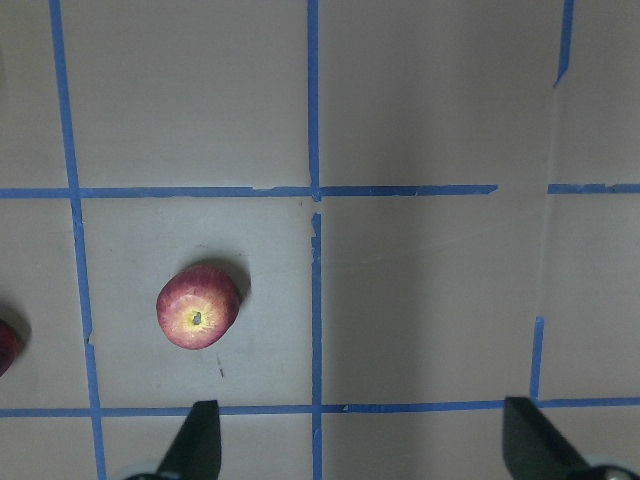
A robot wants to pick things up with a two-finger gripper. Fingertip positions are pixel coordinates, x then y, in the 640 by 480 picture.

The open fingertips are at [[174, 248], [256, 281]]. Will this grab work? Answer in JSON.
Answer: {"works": false, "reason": "slips"}

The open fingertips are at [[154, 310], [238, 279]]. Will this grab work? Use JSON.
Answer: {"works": true}

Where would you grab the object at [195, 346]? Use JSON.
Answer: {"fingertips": [[160, 276], [238, 328]]}

